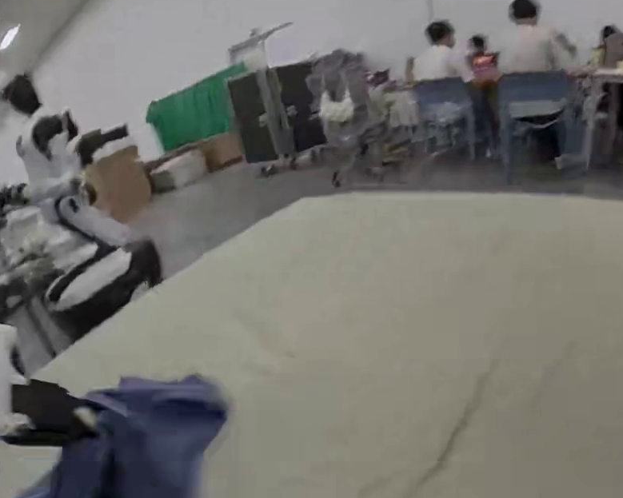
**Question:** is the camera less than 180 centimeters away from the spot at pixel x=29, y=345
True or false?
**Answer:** false

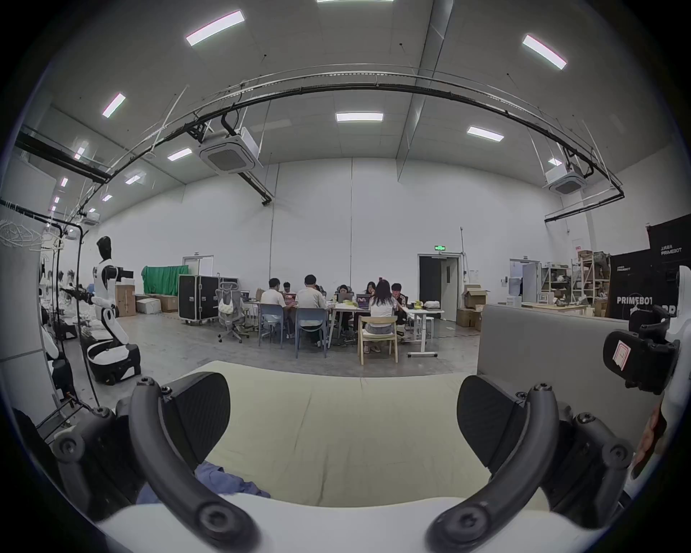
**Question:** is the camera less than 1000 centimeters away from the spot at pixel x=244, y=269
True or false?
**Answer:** true

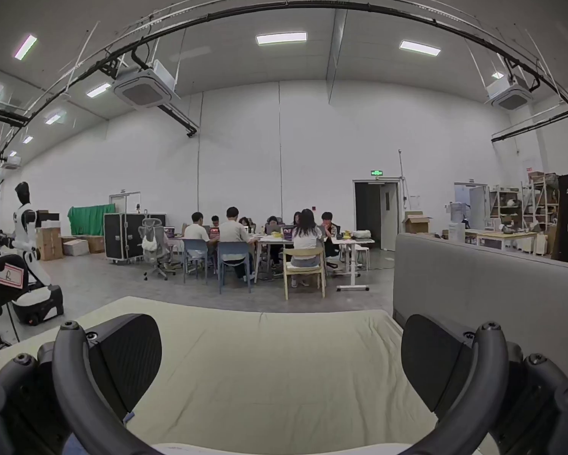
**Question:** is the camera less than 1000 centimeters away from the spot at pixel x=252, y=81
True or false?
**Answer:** true

